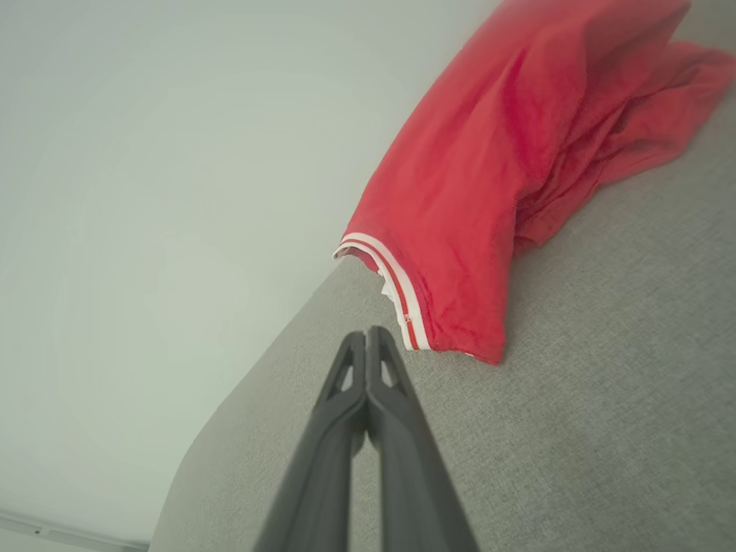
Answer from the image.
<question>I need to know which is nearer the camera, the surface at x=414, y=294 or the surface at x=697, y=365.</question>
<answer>the surface at x=697, y=365</answer>
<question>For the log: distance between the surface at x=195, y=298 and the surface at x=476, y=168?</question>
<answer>26.8 inches</answer>
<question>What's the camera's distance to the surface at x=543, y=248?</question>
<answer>9.5 inches</answer>
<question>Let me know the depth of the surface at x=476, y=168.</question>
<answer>8.7 inches</answer>
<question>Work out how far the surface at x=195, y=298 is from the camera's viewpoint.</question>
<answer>29.8 inches</answer>
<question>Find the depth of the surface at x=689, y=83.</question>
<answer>7.9 inches</answer>
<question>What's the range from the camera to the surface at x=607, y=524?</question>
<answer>5.6 inches</answer>
